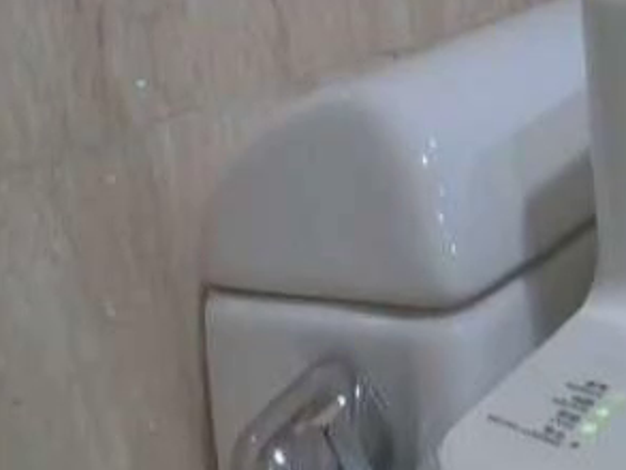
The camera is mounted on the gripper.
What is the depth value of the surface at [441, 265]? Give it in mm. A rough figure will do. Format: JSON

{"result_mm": 277}

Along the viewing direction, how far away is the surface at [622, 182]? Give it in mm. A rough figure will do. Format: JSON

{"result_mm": 250}

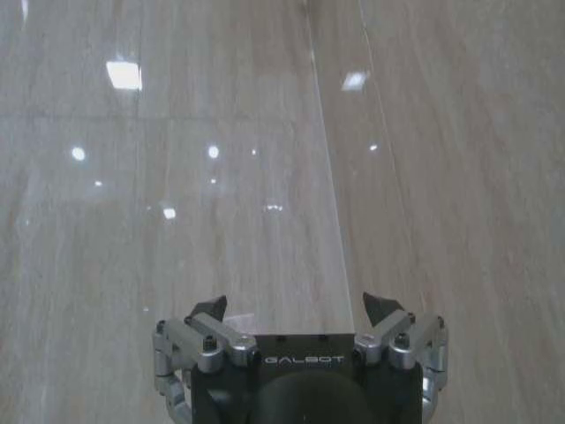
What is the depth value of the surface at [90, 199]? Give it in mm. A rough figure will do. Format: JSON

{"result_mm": 582}

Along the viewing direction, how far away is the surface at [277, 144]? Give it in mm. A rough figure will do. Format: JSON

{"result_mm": 696}

